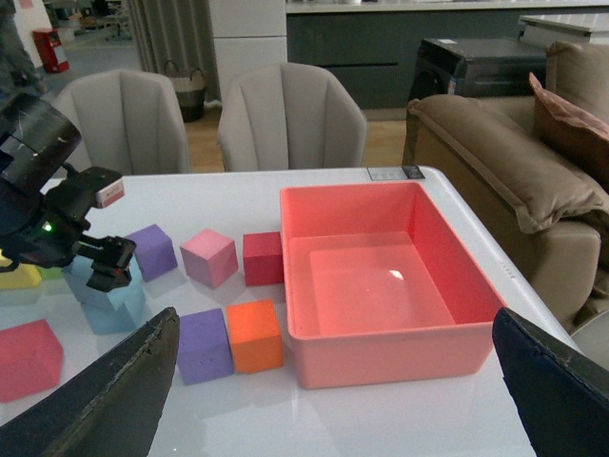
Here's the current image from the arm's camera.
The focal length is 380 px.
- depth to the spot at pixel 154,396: 8.6cm
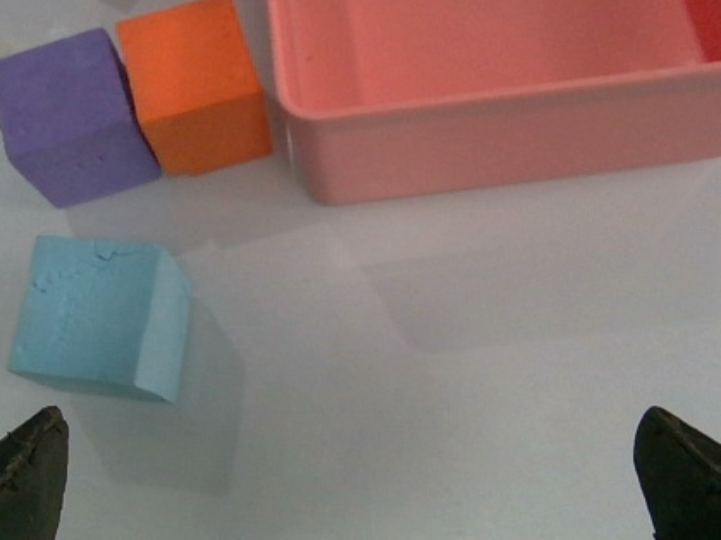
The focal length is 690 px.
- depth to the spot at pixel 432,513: 31.7cm
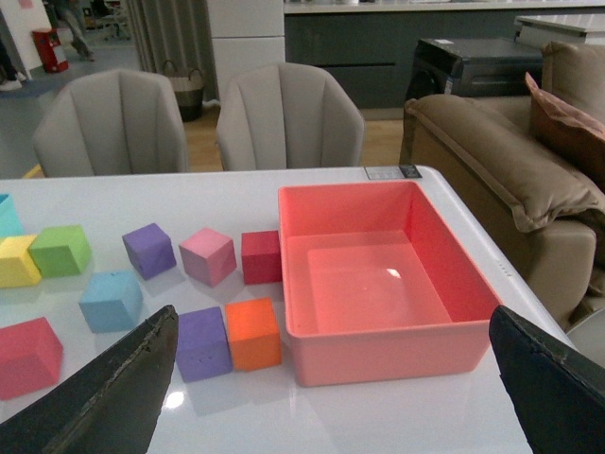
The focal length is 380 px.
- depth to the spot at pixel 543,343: 8.1cm
